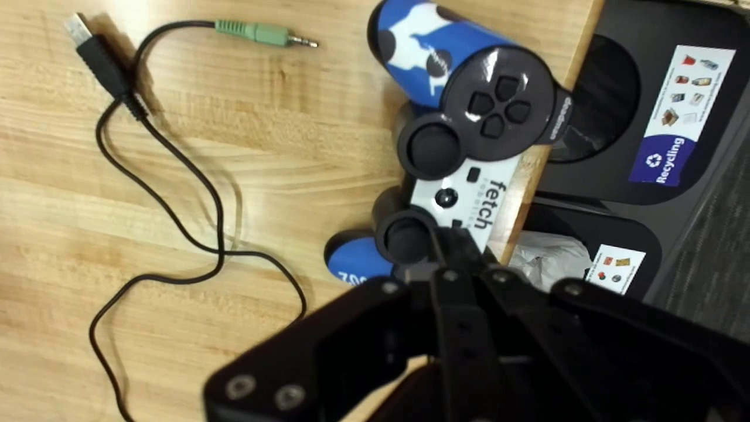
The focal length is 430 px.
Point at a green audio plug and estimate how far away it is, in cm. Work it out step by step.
Pixel: (267, 35)
Endpoints: (214, 25), (317, 42)
Apparent size = sqrt((317 - 214)^2 + (42 - 25)^2) = 104 px
Real size: about 5.1 cm
Distance from the camera = focal length * real size / apparent size = 430 * 5.1 / 104 = 21.1 cm
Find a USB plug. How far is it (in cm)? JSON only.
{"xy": [108, 70], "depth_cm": 22.3}
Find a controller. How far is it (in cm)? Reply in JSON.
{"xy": [450, 196], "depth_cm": 20.2}
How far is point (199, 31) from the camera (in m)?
0.221
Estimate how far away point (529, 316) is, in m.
0.100
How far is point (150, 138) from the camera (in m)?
0.251
